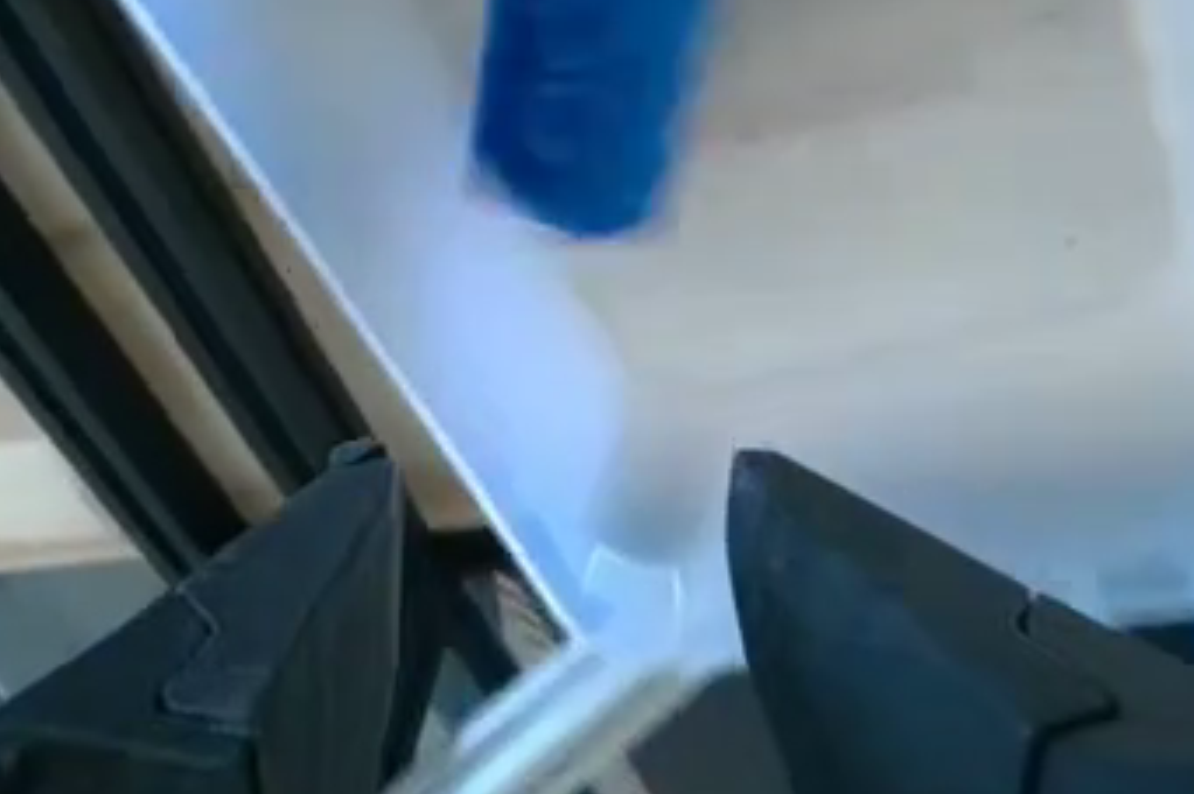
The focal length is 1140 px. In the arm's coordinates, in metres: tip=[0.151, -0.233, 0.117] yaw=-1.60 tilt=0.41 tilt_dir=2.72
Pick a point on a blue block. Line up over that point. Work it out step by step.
Blue block: pixel (593, 8)
Going straight down, the gripper lands at: (630, 12)
Gap right in the picture ≈ -0.006 m
Gap up in the picture ≈ 0.001 m
Picture right, in the arm's axes = (cos(yaw), sin(yaw)) = (cos(-1.60), sin(-1.60)) = (-0.029, -1.000)
Picture up, in the arm's axes = (-sin(yaw), cos(yaw)) = (1.000, -0.029)
Move = gap right × picture right + gap up × picture up = -0.006 × (-0.029, -1.000) + 0.001 × (1.000, -0.029) = (0.001, 0.006) m
Goal = tip + move = (0.151, -0.233) + (0.001, 0.006) = (0.152, -0.227) m
Length of the move = √(0.001² + 0.006²) = 0.006 m
Lined up already (within 0.02 m)? 0.006 < 0.02, so yes
